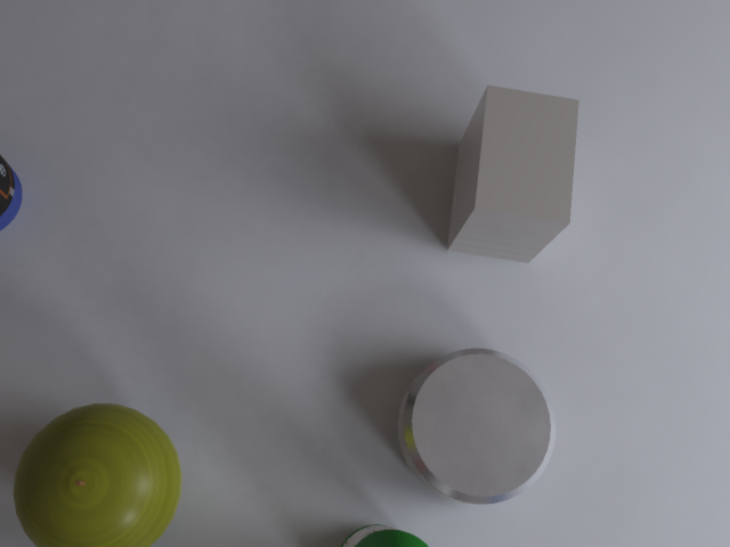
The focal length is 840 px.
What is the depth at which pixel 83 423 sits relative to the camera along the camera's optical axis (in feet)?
1.350

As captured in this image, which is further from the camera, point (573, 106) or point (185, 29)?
point (185, 29)

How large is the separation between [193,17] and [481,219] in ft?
0.781

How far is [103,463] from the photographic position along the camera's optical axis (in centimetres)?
40.0

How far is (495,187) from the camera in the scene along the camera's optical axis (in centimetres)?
44.6

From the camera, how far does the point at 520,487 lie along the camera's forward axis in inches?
17.85

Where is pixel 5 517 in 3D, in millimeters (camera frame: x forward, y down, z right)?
(459, 133, -196)

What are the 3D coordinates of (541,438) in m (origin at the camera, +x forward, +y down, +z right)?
(0.460, 0.090, 0.096)

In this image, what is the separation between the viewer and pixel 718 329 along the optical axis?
1.713ft

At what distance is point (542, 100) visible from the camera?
1.515 ft

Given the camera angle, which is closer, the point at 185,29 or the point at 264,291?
the point at 264,291

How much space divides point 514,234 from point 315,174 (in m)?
0.132

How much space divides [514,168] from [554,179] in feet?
0.073

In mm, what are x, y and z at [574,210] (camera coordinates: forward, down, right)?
(534, -40, 133)

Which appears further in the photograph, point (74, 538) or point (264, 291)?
point (264, 291)

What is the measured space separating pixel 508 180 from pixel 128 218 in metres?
0.227

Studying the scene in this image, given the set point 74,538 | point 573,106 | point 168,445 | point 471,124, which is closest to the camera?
point 74,538

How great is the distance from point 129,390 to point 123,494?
93mm

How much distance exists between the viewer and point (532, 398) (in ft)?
1.527

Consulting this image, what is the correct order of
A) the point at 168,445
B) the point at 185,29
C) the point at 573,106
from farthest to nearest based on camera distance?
the point at 185,29
the point at 573,106
the point at 168,445

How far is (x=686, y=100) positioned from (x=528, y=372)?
8.98 inches

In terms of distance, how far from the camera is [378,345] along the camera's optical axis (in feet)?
1.644

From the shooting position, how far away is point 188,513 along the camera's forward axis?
46.8cm
